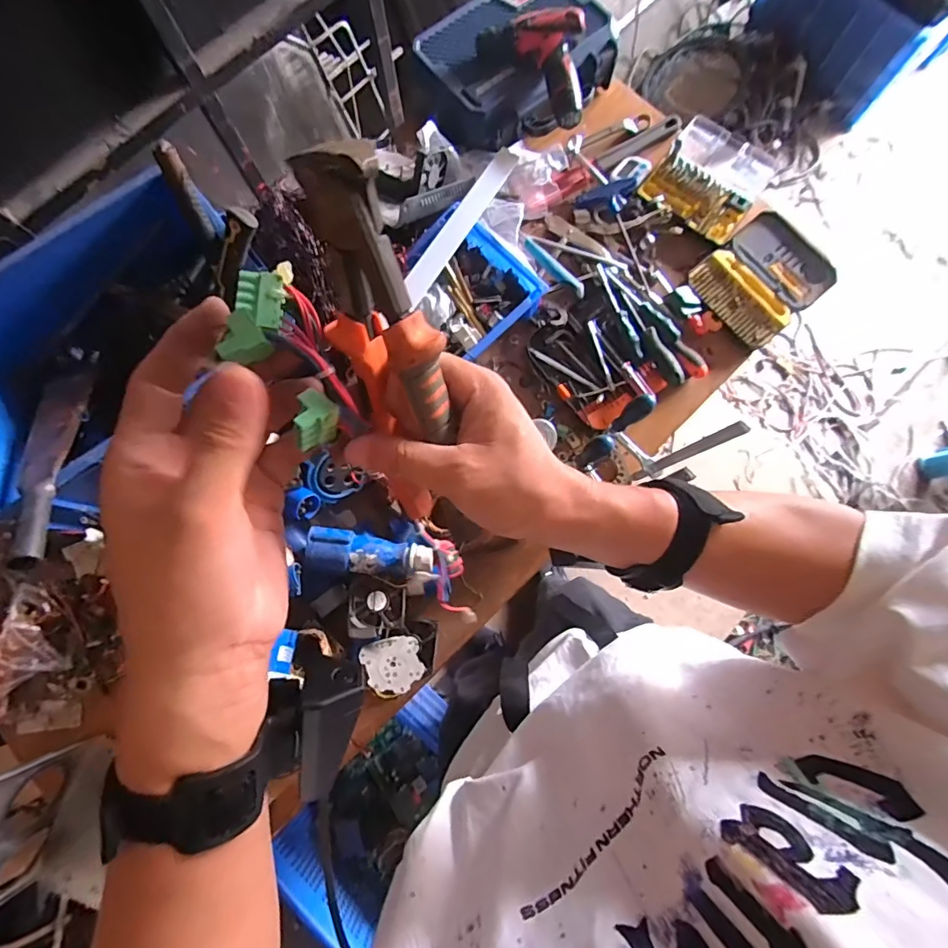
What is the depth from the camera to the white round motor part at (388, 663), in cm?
72.2
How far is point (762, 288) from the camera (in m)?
0.881
